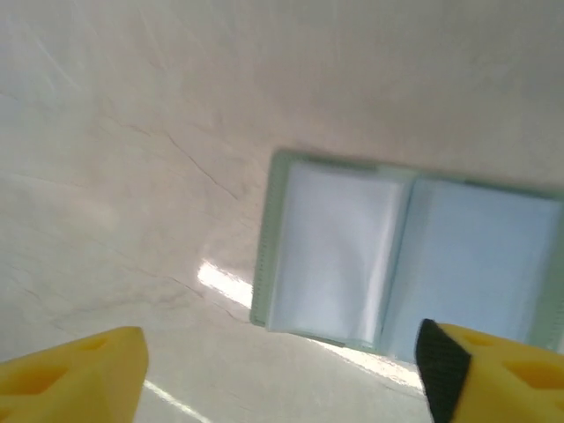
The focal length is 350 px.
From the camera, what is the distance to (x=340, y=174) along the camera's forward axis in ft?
0.63

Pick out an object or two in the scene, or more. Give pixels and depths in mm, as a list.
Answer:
- card holder (397,256): 189 mm

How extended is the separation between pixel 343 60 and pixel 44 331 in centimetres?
28.0

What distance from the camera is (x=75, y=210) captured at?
23.6cm

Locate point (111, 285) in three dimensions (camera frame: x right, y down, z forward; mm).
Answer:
(-114, 50, 237)

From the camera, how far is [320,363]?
20.8 centimetres

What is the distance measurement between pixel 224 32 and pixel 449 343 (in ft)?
0.63

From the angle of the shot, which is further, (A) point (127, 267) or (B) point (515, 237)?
(A) point (127, 267)

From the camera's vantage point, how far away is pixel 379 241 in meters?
0.19

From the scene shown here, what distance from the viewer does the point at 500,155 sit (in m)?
0.17

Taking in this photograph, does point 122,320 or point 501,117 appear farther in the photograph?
point 122,320

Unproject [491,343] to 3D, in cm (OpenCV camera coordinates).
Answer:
(4.7, 2.9, 7.6)

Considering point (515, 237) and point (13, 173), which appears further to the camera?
point (13, 173)

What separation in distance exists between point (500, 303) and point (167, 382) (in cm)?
21.1

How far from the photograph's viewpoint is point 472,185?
0.577 feet

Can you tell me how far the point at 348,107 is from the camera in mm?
186

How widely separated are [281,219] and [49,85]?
0.592 ft

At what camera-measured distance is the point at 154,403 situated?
24.1 centimetres
